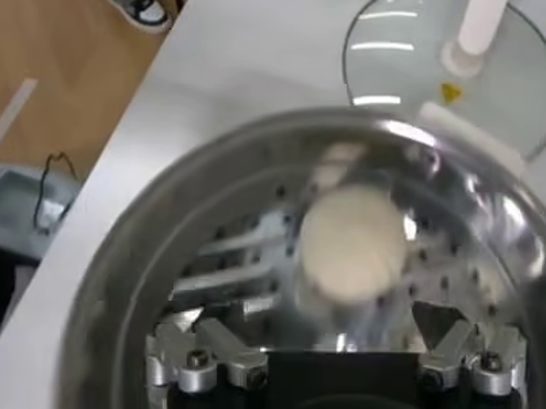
* **the lid located at (453, 71) depth:** 20.4 in
* **line length the baozi located at (347, 241) to the surface at (178, 408):** 6.3 in
* **nearest to cam (the surface at (178, 408)|the baozi located at (347, 241)):** The surface at (178, 408)
* **the surface at (407, 33)–the lid located at (453, 71) distance:** 3.7 in
* **sensor-to-surface at (102, 126) distance:** 53.3 in
